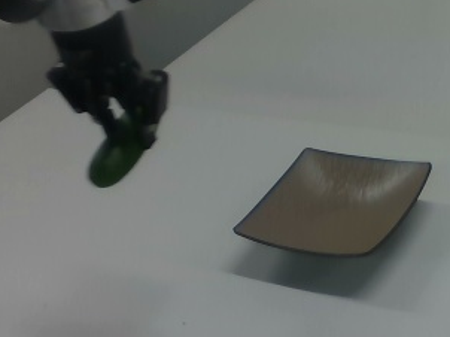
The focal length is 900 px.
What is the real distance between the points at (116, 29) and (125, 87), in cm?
7.0
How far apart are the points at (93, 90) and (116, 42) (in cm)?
7.7
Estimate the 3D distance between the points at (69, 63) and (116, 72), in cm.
4.9
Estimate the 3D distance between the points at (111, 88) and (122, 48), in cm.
5.0
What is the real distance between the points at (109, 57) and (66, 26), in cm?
5.8
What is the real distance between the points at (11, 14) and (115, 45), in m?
0.157
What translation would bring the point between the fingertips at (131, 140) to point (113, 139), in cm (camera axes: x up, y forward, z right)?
0.2, 0.2, -2.1
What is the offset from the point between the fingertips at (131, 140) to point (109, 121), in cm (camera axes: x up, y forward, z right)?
2.2, -1.1, -2.3
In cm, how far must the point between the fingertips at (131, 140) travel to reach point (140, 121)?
5.7
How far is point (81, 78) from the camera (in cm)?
97.4
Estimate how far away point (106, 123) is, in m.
1.023
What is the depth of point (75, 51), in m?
0.909
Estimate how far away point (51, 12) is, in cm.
87.1
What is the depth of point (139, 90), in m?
0.989
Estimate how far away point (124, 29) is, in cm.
93.1
